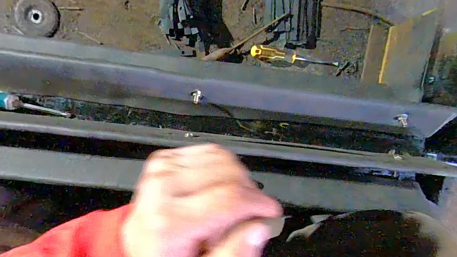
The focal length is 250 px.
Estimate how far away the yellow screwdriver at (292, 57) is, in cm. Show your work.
Edges: (250, 50), (337, 66)
Actual size across the line of sight ≈ 21.4 cm
Size in pixels = sqrt((337 - 250)^2 + (66 - 50)^2) = 88 px
Depth = focal length * actual size / size in pixels = 250 * 21.4 / 88 = 60.8 cm
